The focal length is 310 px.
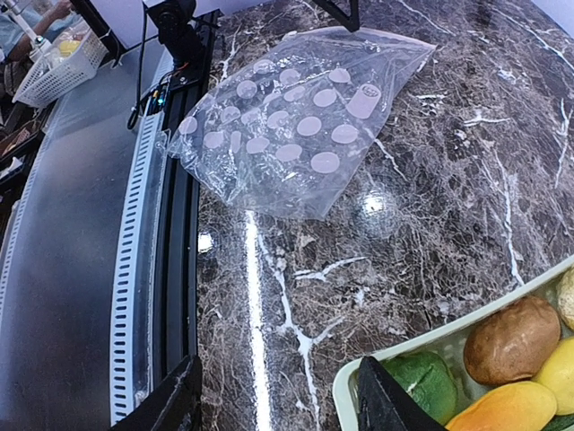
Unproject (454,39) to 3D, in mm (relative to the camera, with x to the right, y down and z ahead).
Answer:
(282, -283, 383)

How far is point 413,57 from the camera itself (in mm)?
386

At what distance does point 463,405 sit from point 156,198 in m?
0.421

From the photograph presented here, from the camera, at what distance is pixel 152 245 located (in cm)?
36.0

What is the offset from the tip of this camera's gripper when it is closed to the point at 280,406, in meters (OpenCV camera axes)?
(0.001, 0.122, 0.152)

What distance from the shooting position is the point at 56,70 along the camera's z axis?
0.600m

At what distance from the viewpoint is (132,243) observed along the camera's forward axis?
372 millimetres

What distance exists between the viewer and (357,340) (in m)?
0.255

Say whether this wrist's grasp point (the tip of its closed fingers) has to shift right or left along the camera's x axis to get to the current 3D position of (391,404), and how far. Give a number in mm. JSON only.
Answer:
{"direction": "right", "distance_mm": 28}

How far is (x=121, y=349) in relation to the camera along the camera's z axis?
309 mm

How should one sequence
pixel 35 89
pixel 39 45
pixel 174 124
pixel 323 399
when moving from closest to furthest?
pixel 323 399
pixel 174 124
pixel 35 89
pixel 39 45

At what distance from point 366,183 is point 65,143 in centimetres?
63.2

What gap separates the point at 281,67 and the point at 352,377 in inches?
16.40

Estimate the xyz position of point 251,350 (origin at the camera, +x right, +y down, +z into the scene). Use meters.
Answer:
(-0.026, 0.129, 0.276)

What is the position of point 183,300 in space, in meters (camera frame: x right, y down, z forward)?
(-0.105, 0.092, 0.318)

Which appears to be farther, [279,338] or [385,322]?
[279,338]

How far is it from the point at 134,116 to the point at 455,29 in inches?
22.92

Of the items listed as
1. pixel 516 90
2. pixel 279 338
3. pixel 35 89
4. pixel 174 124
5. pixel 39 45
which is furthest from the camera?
pixel 39 45

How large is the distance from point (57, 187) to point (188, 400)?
587mm

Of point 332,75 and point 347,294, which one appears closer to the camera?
point 347,294

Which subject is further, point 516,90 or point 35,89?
point 35,89

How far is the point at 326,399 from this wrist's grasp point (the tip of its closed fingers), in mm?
187

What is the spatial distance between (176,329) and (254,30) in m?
0.536

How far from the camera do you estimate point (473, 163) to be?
0.292 m

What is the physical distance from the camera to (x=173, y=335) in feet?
0.997

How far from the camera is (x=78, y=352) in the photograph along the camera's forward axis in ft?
1.058

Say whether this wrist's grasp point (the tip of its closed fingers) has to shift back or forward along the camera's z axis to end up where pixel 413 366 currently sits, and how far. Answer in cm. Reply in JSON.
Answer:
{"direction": "forward", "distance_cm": 9.3}
